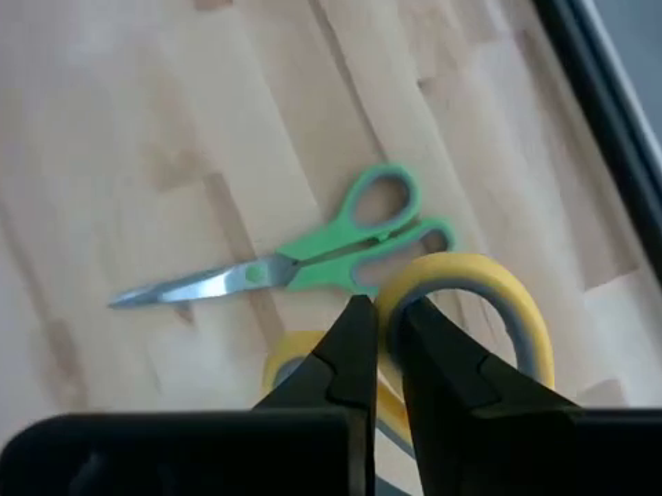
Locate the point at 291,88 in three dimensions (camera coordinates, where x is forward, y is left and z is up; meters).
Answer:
(0.275, 0.024, 0.097)

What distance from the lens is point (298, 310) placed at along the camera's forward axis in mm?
263

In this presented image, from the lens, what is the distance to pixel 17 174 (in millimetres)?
260

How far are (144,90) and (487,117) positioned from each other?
21.0 centimetres

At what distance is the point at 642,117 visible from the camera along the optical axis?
27.0 cm

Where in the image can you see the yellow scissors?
(468, 298)

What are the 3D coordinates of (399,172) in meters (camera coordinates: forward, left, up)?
(0.267, -0.041, 0.045)

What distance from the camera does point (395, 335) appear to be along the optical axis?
0.335 ft

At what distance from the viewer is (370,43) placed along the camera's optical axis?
281 millimetres

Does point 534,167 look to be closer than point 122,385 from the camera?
No

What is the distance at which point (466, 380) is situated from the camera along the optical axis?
65 millimetres

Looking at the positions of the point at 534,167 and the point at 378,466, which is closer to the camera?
the point at 378,466

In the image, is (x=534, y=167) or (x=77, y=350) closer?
(x=77, y=350)

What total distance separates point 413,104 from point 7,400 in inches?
11.21

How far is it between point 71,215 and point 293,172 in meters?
0.127

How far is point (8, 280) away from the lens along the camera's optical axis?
25.5 centimetres

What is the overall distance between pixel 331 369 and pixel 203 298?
8.03 inches

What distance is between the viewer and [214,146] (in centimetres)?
26.9
